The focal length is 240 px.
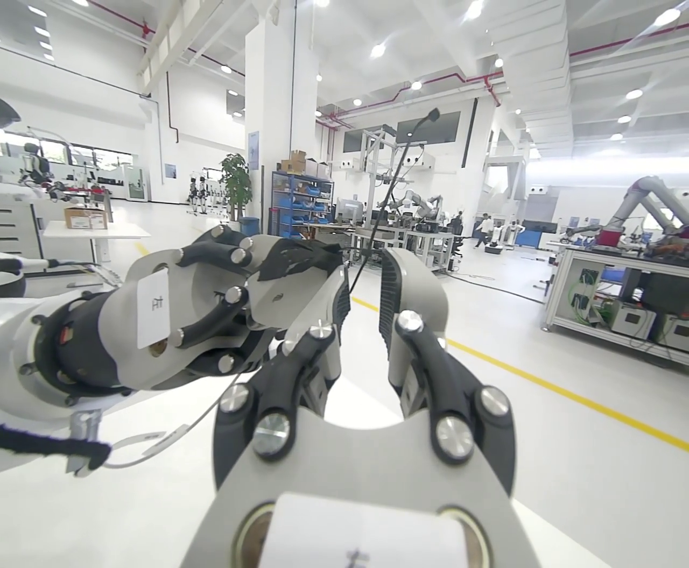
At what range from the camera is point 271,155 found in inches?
170.65

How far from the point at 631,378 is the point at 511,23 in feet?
15.30

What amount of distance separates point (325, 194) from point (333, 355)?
5203 millimetres

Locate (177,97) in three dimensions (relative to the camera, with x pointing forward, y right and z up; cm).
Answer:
(535.1, -417.1, 374.8)

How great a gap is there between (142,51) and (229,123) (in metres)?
1.97

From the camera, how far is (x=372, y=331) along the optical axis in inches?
87.14

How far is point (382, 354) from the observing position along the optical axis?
1.89 m

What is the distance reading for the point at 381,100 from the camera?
6.64 meters

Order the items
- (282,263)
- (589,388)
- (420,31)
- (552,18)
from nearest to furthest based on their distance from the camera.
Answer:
(282,263) → (589,388) → (552,18) → (420,31)

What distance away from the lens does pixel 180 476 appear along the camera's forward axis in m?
0.36

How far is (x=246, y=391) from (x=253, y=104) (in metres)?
5.41

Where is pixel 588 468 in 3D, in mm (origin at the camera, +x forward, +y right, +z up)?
(1201, 1122, -1017)

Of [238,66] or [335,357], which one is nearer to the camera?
[335,357]

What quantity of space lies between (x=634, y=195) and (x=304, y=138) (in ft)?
15.70

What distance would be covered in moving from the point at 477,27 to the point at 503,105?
2492 mm

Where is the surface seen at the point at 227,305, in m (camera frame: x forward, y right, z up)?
(0.108, -0.062, -0.018)

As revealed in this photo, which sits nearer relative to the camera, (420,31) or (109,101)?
(420,31)

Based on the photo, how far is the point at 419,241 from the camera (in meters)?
4.17

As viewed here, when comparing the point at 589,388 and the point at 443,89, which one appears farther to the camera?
the point at 443,89

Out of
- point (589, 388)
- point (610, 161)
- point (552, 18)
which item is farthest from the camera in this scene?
point (610, 161)

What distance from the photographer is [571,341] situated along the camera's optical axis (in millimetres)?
2502

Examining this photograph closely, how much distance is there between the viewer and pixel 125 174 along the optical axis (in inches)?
194.73

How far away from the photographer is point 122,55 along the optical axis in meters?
4.88
